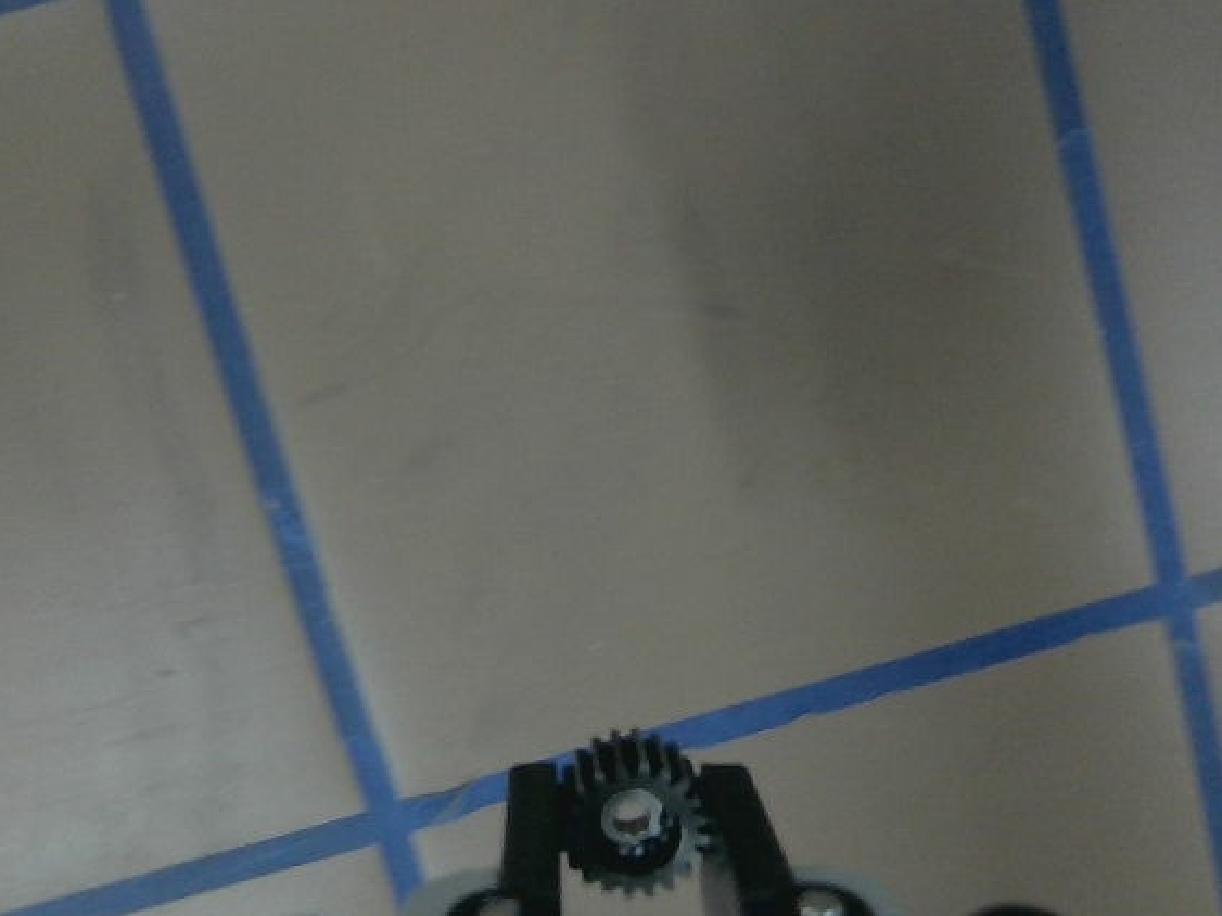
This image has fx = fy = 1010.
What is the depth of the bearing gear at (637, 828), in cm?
14.1
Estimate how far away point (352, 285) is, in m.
0.27
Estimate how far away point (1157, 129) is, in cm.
28.1
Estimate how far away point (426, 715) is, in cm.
28.3
